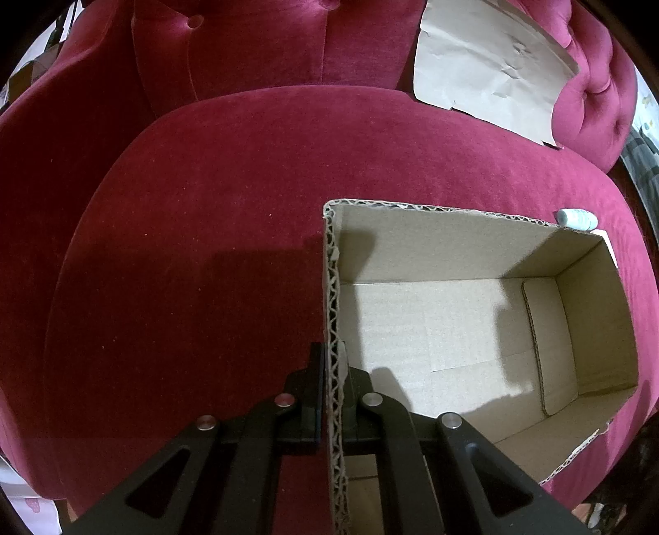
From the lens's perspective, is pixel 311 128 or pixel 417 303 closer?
pixel 417 303

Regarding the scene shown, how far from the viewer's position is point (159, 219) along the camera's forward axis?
16.4cm

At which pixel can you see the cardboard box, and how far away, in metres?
[335,329], 0.072 metres

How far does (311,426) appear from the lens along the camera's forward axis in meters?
0.065

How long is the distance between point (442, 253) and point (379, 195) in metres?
0.079

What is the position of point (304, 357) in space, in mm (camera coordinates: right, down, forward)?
(-11, 39, 129)

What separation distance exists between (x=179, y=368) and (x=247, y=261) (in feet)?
0.254

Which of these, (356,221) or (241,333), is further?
(241,333)

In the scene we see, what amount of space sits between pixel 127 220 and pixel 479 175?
1.061 ft

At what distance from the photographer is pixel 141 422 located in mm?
107

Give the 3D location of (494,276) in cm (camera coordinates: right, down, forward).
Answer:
(11.5, -0.5, 14.5)

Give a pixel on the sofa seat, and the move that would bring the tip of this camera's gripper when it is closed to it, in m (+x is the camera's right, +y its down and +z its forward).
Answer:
(206, 205), offset (-0.089, -0.094, 0.038)

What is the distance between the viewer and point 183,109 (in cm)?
24.6

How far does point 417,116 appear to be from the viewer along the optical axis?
228 mm

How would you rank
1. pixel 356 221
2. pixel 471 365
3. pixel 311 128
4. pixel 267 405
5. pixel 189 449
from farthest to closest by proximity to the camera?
pixel 311 128, pixel 471 365, pixel 356 221, pixel 267 405, pixel 189 449

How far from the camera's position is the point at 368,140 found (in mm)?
202

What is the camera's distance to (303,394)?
7.9cm

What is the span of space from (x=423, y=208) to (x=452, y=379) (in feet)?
0.320

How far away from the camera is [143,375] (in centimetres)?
11.9
